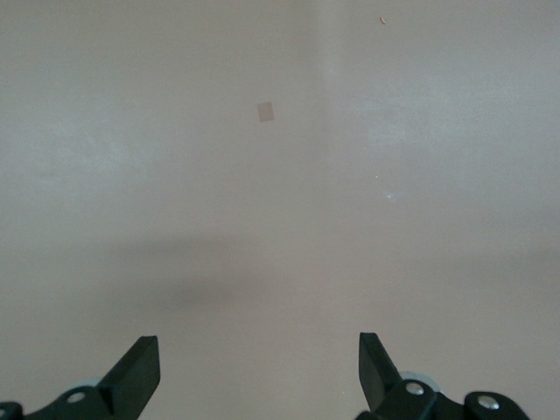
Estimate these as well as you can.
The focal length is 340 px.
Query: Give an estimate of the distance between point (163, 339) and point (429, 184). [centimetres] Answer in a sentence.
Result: That's roughly 53.3cm.
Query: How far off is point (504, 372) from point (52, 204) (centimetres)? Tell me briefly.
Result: 84.3cm
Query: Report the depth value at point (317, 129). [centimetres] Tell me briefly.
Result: Roughly 55.1cm from the viewpoint.
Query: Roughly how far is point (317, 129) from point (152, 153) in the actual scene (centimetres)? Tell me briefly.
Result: Straight line: 27.4cm.
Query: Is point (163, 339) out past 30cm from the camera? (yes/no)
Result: yes
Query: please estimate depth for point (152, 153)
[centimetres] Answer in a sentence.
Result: Its depth is about 56.2cm.
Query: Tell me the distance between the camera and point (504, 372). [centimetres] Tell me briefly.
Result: Looks like 59.6cm.
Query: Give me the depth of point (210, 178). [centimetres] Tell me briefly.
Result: About 56.5cm.
